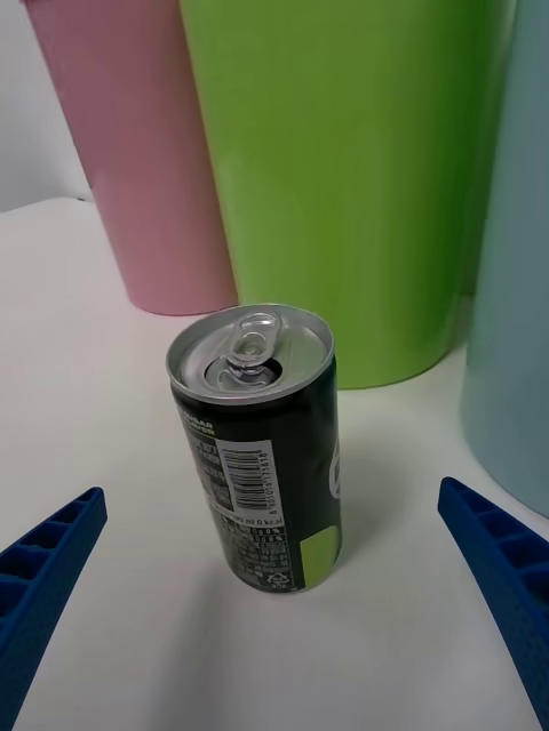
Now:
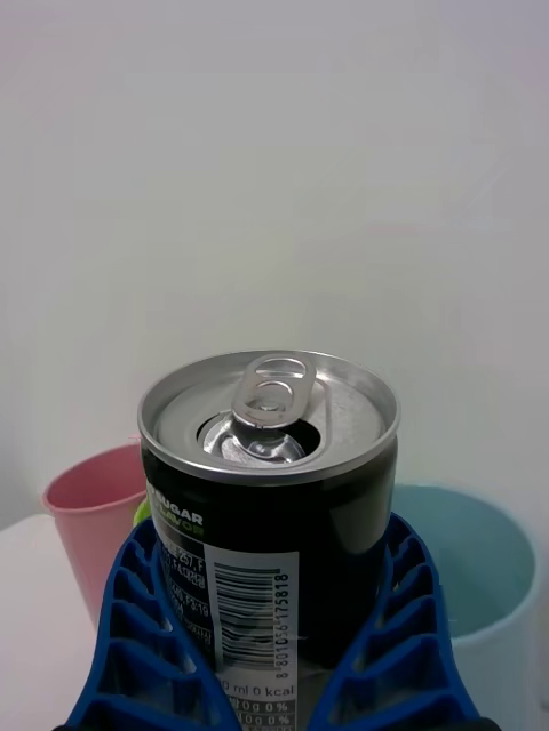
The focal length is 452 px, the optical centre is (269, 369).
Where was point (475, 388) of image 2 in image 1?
out of view
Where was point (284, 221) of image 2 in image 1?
out of view
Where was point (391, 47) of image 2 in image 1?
out of view
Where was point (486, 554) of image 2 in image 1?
out of view
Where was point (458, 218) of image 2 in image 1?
out of view
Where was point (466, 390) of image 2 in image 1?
out of view
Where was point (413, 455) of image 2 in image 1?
out of view
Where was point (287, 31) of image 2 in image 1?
out of view
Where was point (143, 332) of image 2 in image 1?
out of view
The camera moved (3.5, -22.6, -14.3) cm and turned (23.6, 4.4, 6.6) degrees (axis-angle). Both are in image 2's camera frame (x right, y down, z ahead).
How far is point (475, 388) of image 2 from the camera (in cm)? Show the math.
Match in image 1: out of view, so can't triangulate
Estimated depth ~ 35.6 cm
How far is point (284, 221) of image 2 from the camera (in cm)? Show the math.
Match in image 1: out of view, so can't triangulate
Estimated depth ~ 41.2 cm
